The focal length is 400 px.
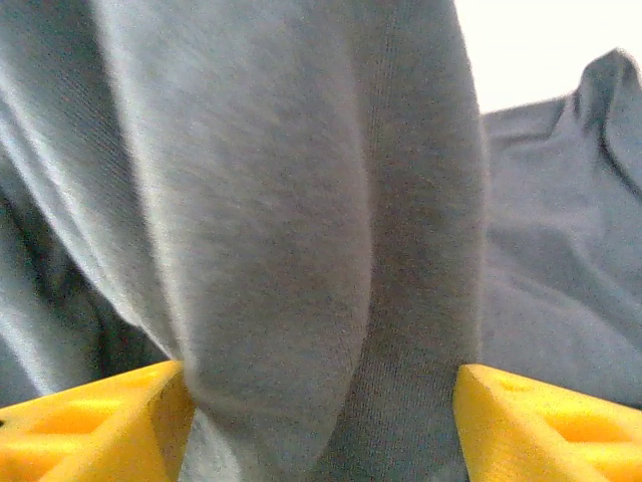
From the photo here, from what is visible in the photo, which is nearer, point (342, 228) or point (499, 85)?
point (342, 228)

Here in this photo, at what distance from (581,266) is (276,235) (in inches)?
9.01

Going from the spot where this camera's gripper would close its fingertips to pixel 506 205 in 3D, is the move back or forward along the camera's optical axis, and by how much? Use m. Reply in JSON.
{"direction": "forward", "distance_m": 0.165}

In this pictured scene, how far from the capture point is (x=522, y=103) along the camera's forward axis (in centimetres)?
31.4

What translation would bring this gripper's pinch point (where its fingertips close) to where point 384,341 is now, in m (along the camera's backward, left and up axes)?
(0.002, -0.014, 0.010)

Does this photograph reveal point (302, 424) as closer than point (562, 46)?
Yes

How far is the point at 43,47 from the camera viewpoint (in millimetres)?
61

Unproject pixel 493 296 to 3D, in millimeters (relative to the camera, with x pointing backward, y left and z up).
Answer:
(-221, -98, -31)

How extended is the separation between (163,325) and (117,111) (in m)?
0.042

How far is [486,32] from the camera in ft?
1.221

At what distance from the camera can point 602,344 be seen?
199mm

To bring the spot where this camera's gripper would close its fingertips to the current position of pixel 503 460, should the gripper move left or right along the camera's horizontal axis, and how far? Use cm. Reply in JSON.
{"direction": "right", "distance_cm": 3.2}

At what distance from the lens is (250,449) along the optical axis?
9.2 cm

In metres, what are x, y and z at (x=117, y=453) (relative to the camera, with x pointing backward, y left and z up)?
(-0.061, 0.032, -0.033)

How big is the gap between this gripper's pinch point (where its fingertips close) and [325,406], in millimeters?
10

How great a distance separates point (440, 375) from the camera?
0.093m

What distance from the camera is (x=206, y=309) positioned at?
2.76 inches

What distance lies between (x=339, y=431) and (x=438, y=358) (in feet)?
0.098

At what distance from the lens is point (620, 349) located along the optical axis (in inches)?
7.76

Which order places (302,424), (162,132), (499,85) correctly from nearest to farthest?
(162,132)
(302,424)
(499,85)

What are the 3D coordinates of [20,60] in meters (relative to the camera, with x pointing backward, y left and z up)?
(-0.061, 0.046, 0.028)

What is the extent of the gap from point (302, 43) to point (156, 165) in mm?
30

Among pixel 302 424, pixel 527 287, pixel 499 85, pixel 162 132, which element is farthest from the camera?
pixel 499 85

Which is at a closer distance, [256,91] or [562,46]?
[256,91]

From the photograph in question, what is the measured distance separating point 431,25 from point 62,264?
0.102 meters

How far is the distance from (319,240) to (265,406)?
37mm

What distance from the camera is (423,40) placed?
71mm
